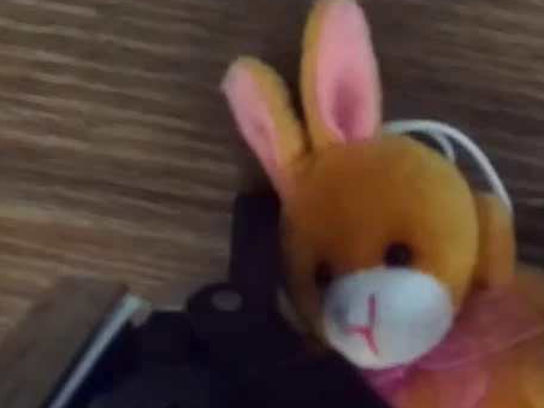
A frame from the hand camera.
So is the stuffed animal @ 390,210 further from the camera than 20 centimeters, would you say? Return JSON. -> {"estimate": false}
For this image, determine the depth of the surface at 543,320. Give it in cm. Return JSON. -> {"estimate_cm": 14.7}
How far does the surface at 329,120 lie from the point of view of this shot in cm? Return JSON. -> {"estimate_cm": 15.4}
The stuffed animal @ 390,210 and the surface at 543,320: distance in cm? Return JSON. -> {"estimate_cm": 3.1}
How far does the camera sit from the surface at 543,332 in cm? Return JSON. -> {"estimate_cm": 14.5}
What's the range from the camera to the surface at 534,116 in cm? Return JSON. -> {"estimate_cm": 16.7}
